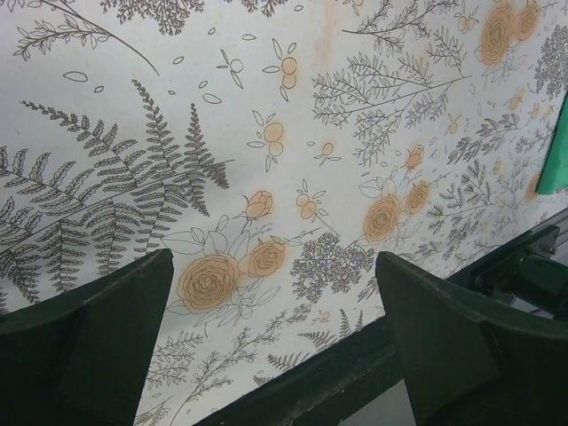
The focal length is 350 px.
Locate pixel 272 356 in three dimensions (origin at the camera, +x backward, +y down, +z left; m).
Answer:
(-0.270, 0.109, 0.004)

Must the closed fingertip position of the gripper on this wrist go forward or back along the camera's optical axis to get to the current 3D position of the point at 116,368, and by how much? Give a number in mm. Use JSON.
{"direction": "back", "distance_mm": 51}

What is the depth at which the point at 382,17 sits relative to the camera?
210mm

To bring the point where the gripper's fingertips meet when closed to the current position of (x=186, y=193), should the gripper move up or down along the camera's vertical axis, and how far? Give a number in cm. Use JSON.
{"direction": "up", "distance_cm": 3.0}

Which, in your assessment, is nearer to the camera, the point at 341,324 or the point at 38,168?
the point at 38,168

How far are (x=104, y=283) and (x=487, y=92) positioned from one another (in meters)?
0.325

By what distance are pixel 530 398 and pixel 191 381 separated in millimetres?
217

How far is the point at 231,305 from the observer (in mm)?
230

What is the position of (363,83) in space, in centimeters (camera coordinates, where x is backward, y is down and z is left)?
(-22.1, -8.4, -5.5)

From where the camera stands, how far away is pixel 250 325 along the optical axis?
245mm

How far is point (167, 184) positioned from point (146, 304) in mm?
75

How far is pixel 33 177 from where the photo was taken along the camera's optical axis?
0.146m

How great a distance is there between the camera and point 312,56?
19.5cm

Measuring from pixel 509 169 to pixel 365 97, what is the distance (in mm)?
234

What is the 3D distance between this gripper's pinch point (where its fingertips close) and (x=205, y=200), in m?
0.064

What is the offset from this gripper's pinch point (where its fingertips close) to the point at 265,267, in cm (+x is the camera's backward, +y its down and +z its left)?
(-8.4, 1.6, 0.6)

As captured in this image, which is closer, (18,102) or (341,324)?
(18,102)

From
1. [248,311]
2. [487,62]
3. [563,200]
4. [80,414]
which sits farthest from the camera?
[563,200]

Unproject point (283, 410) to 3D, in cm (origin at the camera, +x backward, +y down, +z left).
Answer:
(-30.6, 17.2, -0.6)

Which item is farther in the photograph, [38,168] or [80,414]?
[38,168]

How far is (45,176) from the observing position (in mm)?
149

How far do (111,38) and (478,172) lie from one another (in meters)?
0.325

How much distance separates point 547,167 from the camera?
39.9 cm

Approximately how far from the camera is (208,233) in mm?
201

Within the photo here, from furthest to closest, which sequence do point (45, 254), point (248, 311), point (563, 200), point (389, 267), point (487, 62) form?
point (563, 200) > point (487, 62) > point (248, 311) > point (45, 254) > point (389, 267)

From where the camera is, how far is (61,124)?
5.71 inches

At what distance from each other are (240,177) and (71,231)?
8.9 cm
